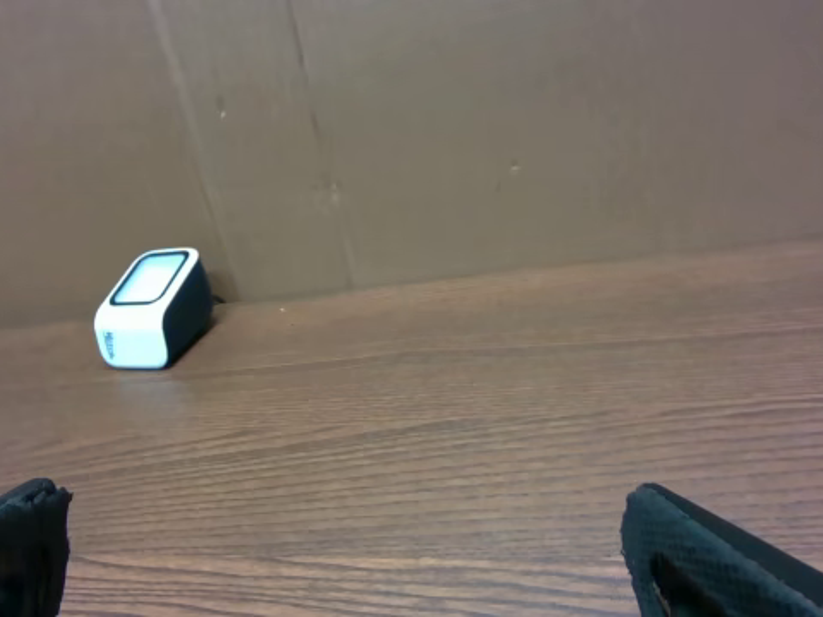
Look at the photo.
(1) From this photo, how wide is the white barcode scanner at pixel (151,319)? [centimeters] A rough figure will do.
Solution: Somewhere near 12 cm.
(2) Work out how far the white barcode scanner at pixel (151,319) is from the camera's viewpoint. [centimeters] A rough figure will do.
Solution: About 55 cm.
